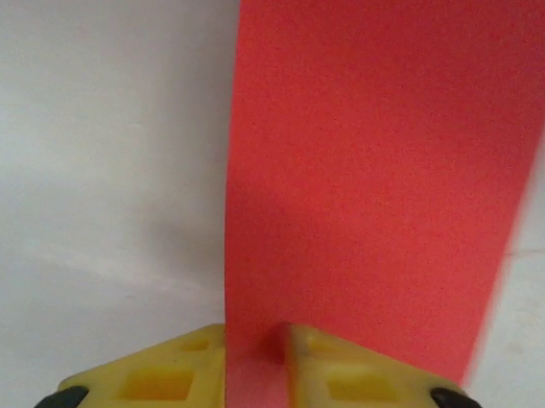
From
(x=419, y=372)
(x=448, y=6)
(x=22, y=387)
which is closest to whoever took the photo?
(x=419, y=372)

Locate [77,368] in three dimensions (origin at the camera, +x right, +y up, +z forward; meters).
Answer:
(-0.063, -0.053, 0.129)

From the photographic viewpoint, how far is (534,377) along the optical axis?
0.145 meters

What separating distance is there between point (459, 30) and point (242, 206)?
0.073 metres

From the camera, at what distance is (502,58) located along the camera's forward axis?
4.36 inches

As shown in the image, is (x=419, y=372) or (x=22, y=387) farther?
(x=22, y=387)

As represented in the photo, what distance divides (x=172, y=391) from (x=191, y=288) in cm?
5.3

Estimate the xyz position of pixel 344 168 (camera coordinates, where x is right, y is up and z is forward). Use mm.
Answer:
(20, 10, 114)

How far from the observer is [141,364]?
7.1cm

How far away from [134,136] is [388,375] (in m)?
0.085

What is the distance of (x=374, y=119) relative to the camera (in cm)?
11.1

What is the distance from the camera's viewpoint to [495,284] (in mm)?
133

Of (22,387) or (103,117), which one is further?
(22,387)

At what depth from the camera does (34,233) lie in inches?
4.56

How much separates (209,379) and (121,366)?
16mm

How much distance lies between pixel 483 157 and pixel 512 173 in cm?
1.1

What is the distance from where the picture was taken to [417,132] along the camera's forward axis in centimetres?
11.3

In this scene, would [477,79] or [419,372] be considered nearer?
[419,372]

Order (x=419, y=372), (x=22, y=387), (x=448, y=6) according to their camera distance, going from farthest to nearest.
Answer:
1. (x=22, y=387)
2. (x=448, y=6)
3. (x=419, y=372)

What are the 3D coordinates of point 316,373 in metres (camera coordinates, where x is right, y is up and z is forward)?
(0.007, -0.029, 0.070)

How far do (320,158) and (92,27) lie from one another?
0.225 ft

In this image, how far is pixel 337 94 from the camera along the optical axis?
10.9 cm

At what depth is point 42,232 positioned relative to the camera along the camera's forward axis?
11.6 cm
